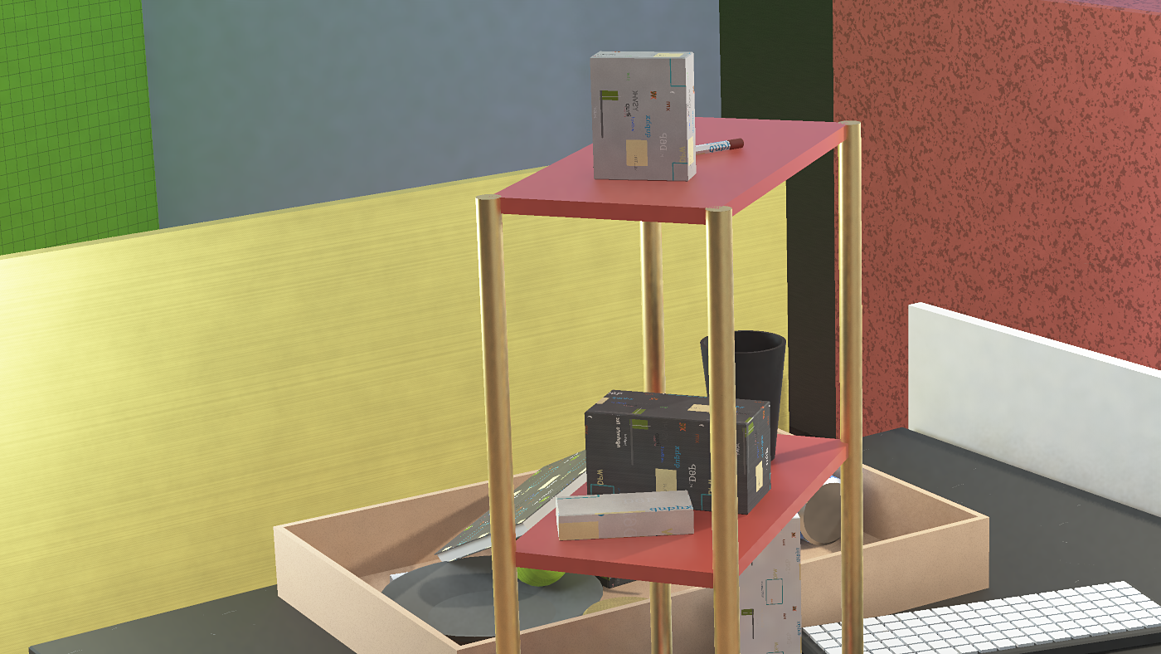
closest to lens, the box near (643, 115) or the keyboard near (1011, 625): The box
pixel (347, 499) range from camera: 2.9 metres
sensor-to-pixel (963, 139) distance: 3.9 metres
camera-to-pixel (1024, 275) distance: 3.9 metres
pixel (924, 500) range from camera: 2.6 metres
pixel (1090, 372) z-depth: 2.8 metres
